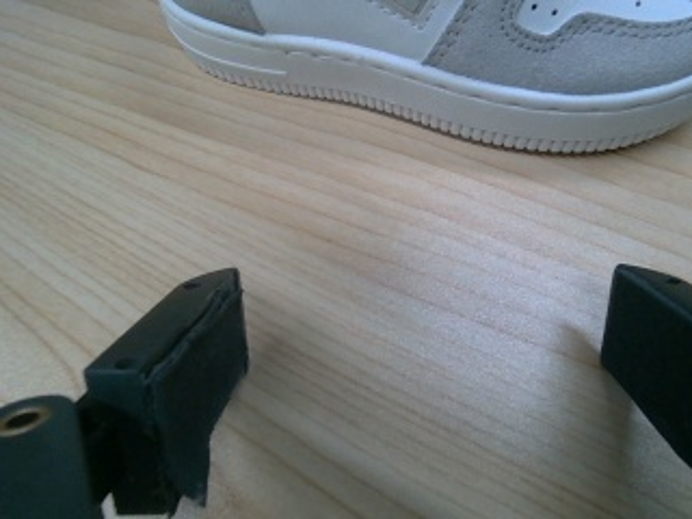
Query: What depth does the camera see the spot at (150, 290) at? Report lengths in inches.
Result: About 4.6 inches
Query: What's the depth to the spot at (35, 392)? Report lengths in inches.
Result: About 4.2 inches
Query: Would you say the spot at (145, 351) or the spot at (671, 57) is farther from the camera?
Result: The spot at (671, 57)
Query: In this image, which is closer: the spot at (368, 260) or the spot at (321, 100)?
Result: The spot at (368, 260)
Query: distance from camera to the spot at (100, 122)? Report lengths in inches.
Result: About 5.8 inches
Query: How far do you reckon the spot at (150, 290) is from the spot at (100, 122)? Report lengths in inches.
Result: About 2.5 inches
